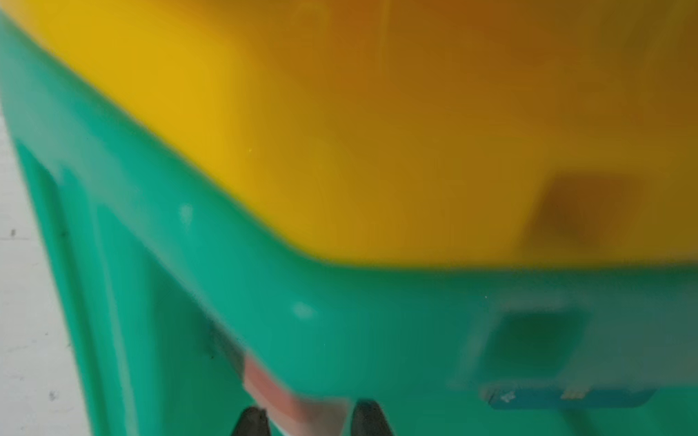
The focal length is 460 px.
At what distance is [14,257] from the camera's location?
0.117m

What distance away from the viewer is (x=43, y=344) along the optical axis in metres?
0.138

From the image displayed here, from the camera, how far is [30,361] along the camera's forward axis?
141 millimetres

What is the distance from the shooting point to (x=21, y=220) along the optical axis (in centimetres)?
11.1

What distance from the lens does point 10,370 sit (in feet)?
0.463

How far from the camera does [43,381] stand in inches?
5.78

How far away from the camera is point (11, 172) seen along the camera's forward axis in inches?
4.04
